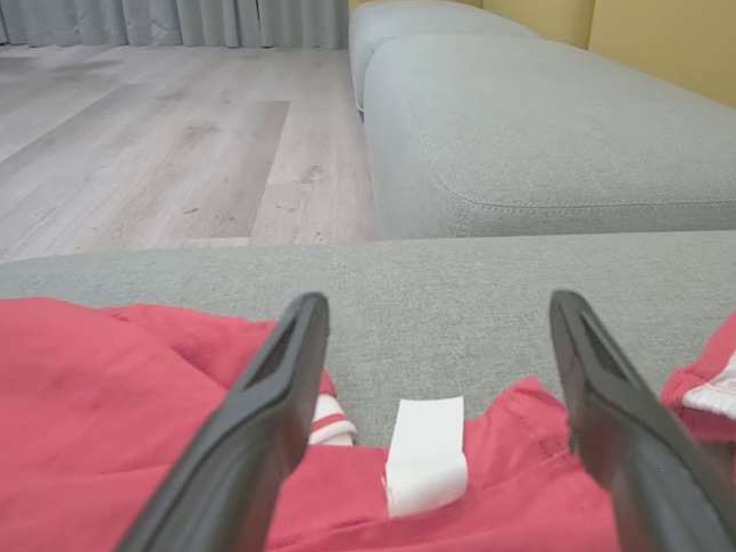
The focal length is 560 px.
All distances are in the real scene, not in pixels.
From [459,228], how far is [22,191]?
1285mm

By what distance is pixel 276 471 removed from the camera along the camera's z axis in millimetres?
80

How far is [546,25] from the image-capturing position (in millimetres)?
1688

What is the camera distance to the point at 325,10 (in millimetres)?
3330

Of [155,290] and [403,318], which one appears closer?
[403,318]

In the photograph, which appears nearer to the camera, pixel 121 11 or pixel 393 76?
pixel 393 76

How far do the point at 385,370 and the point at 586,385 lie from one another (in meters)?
0.16

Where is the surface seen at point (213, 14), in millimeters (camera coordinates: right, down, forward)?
(-888, -1519, 3306)

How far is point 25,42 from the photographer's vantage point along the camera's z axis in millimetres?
3340

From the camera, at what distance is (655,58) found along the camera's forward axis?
112.5 cm

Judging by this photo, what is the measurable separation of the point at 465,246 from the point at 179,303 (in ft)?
0.56

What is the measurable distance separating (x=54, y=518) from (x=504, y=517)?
4.85 inches

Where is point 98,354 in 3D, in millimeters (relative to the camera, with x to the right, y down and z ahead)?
(-90, 26, 199)

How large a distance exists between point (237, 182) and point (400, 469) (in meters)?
1.37

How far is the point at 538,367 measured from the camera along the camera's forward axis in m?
0.24

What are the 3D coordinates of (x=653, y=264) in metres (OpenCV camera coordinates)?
(0.175, -0.007, 0.322)

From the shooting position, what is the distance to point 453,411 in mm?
207

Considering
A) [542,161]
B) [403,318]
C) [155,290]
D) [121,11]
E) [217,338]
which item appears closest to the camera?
[217,338]

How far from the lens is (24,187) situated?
57.33 inches

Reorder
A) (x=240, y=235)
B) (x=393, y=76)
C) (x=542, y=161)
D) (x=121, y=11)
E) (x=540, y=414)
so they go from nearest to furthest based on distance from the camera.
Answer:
(x=540, y=414), (x=542, y=161), (x=393, y=76), (x=240, y=235), (x=121, y=11)

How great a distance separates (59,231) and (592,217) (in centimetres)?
111.3

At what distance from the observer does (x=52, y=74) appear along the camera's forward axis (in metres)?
2.64

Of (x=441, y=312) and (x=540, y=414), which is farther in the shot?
(x=441, y=312)
